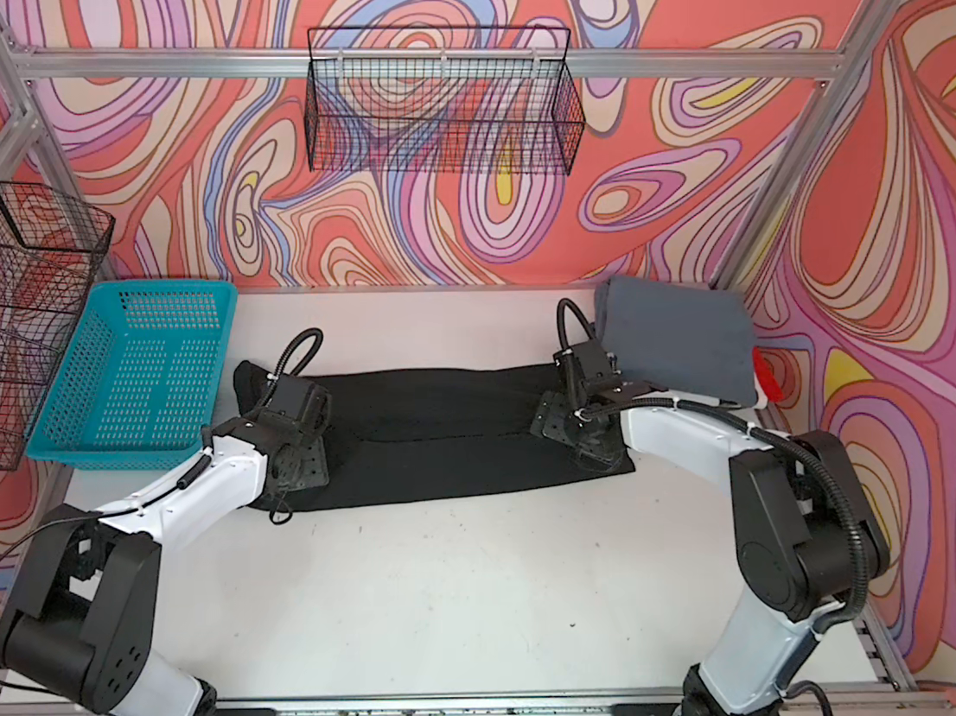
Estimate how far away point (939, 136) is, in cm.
78.5
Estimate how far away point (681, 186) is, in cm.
112.9
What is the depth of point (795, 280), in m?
1.064
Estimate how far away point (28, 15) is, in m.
0.887
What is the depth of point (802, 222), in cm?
106.5
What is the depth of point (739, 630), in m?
0.596
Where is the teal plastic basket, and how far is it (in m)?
(132, 374), 1.112 m
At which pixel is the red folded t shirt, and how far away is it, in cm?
(772, 385), 106.8 cm
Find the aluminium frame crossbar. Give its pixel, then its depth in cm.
(26, 61), 91.1 cm
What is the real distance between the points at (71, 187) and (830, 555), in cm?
114.5
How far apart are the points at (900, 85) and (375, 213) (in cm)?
79.0
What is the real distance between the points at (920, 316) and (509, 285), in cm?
65.5
